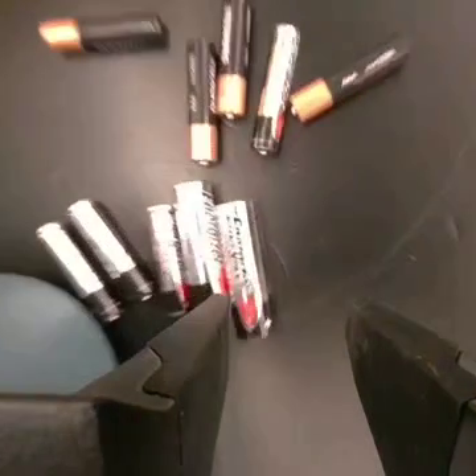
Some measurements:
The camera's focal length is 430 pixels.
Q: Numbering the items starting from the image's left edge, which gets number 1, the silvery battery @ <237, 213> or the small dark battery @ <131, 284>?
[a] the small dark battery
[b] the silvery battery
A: a
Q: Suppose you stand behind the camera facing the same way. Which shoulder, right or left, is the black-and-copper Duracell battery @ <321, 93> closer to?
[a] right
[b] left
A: a
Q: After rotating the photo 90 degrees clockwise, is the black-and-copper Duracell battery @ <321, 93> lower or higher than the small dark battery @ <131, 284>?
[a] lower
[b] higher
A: a
